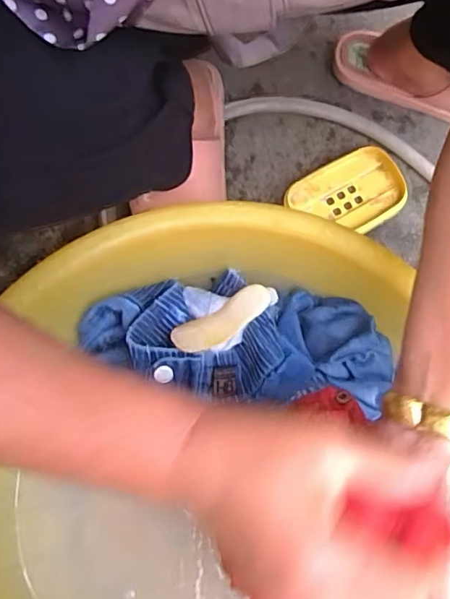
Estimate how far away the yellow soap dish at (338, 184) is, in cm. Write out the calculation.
Edges: (289, 208), (387, 152)
Physical size ≈ 13.6 cm
Apparent size = √((387 - 289)² + (208 - 152)²) = 113 px
Focal length ≈ 500 px
Depth = focal length × physical size / apparent size = 500 × 13.6 / 113 = 60.2 cm
